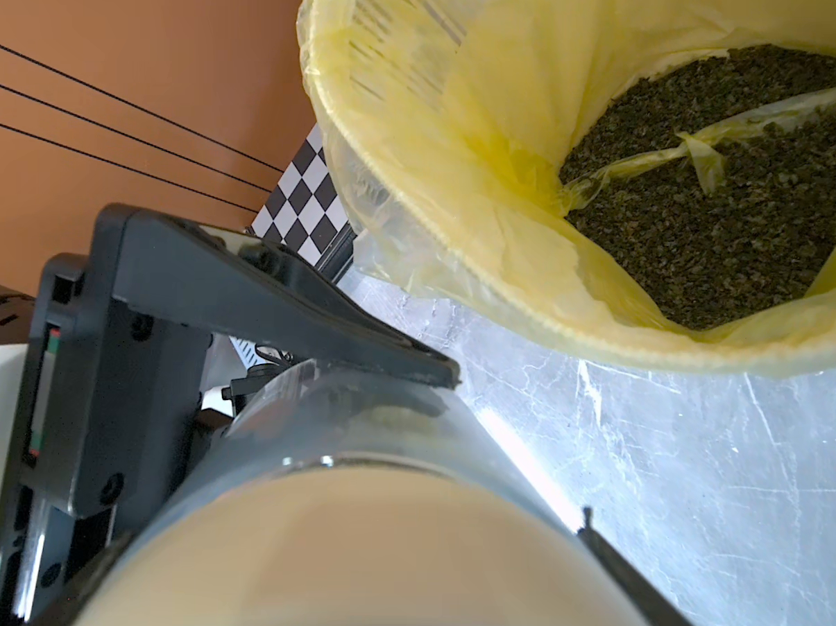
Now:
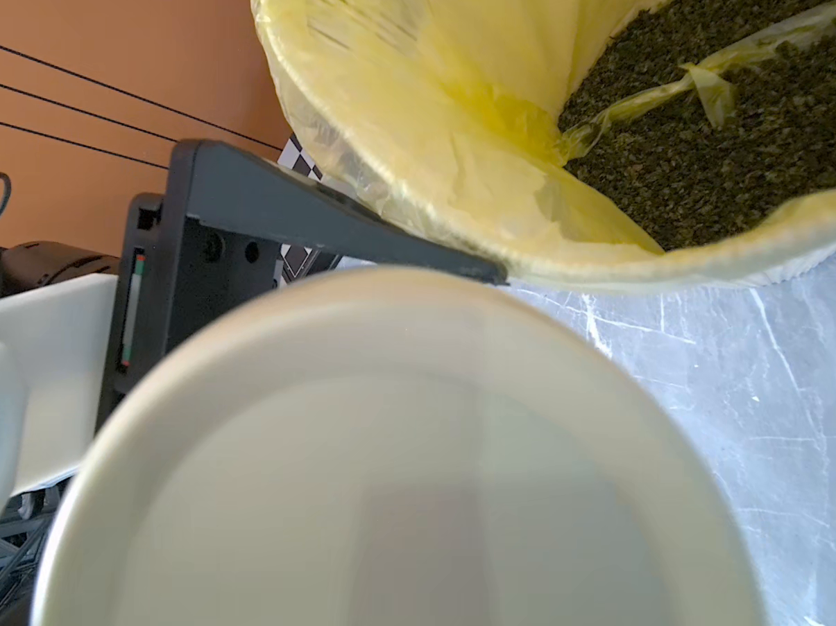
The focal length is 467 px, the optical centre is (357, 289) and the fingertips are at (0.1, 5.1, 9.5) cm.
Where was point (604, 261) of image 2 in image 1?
[652, 348]
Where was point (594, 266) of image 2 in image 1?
[645, 352]
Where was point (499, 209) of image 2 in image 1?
[547, 285]
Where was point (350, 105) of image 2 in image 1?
[399, 168]
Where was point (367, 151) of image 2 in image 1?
[422, 218]
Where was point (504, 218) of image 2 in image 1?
[556, 296]
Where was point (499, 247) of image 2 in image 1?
[554, 323]
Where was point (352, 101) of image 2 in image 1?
[400, 164]
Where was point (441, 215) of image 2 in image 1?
[498, 289]
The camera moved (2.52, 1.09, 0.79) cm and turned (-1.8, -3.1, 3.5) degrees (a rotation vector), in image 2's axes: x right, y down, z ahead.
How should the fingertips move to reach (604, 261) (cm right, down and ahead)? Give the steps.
In image 1: (652, 348)
Lens distortion: small
Without the rotation = (652, 348) rotated by (1.8, 3.1, -3.5) degrees = (690, 316)
Shift in x = 690 − 604 = 86 px
Pixels from centre = 690 − 357 = 333 px
Depth = (focal length × move right − pixels from centre × move ahead) ÷ shift = (467 × 2.52 − 333 × 0.79) ÷ 86 = (1176.84 − 263.07) ÷ 86 = 913.77 ÷ 86 = 10.6 cm
Right of the camera = (x − centre x) × depth ÷ focal length = (604 − 357) × 10.6 ÷ 467 = 5.6 cm
Down from the camera = (y − centre y) × depth ÷ focal length = (261 − 289) × 10.6 ÷ 467 = -0.6 cm
From the fingertips = (right, down, depth) − fingertips = (5.6, -0.6, 10.6) − (0.1, 5.1, 9.5) = (5.5, -5.7, 1.1) cm
Between the fingers? no
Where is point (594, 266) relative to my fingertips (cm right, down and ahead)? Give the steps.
In image 1: (645, 352)
Lens distortion: small
Without the rotation = (645, 352) rotated by (1.8, 3.1, -3.5) degrees = (683, 320)
Shift in x = 683 − 594 = 89 px
Pixels from centre = 683 − 357 = 326 px
Depth = (focal length × move right − pixels from centre × move ahead) ÷ shift = (467 × 2.52 − 326 × 0.79) ÷ 89 = (1176.84 − 257.54) ÷ 89 = 919.3 ÷ 89 = 10.3 cm
Right of the camera = (x − centre x) × depth ÷ focal length = (594 − 357) × 10.3 ÷ 467 = 5.2 cm
Down from the camera = (y − centre y) × depth ÷ focal length = (266 − 289) × 10.3 ÷ 467 = -0.5 cm
From the fingertips = (right, down, depth) − fingertips = (5.2, -0.5, 10.3) − (0.1, 5.1, 9.5) = (5.1, -5.6, 0.8) cm
Between the fingers? no
